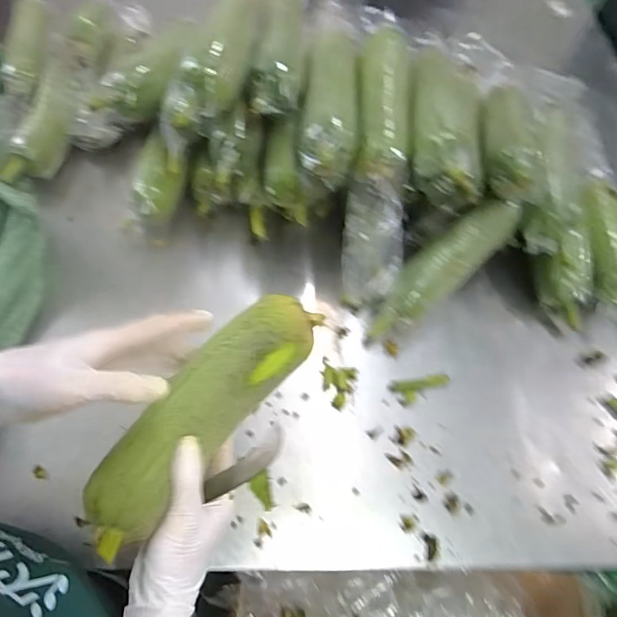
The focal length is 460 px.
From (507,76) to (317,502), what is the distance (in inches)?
25.75

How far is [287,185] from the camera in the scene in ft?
1.861

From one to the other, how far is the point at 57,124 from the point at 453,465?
652mm

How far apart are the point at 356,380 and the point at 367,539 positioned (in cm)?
17.5

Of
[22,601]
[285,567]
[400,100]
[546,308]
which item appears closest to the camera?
[22,601]

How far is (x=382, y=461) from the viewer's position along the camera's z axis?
0.503 metres

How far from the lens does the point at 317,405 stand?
527mm

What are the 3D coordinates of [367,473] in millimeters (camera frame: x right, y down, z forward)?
(61, 181, 493)

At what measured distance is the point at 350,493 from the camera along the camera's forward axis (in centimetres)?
47.9

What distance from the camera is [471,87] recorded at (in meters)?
0.681

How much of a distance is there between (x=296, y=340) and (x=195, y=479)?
122 mm

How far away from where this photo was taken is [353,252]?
1.748ft

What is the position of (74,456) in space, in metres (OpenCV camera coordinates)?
(-0.248, 0.156, 0.441)

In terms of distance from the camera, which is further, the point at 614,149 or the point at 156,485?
the point at 614,149

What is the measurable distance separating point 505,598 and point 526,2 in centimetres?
108.5

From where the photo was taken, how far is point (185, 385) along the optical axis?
30.9 centimetres

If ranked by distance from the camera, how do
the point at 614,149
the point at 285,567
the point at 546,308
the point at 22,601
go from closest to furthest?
1. the point at 22,601
2. the point at 285,567
3. the point at 546,308
4. the point at 614,149

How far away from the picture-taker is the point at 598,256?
0.636m

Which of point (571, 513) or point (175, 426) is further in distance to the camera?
point (571, 513)

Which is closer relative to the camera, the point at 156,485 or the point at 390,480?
the point at 156,485

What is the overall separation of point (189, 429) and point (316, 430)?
0.773 feet

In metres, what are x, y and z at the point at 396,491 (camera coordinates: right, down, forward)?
(0.091, 0.198, 0.489)

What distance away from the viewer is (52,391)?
255 mm
